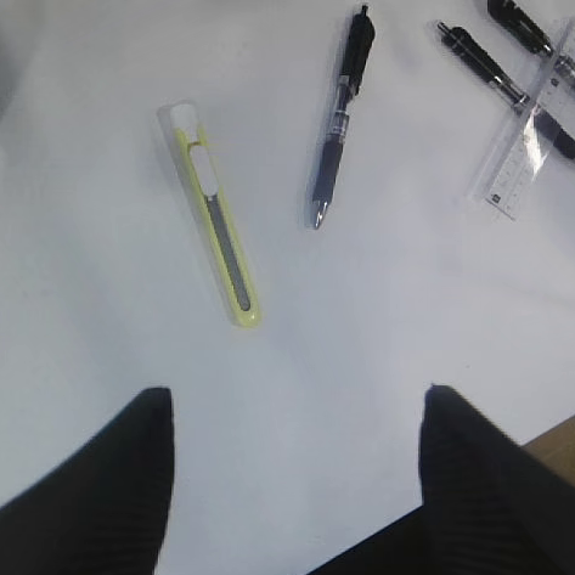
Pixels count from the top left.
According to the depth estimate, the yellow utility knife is 32.9 centimetres from the camera.
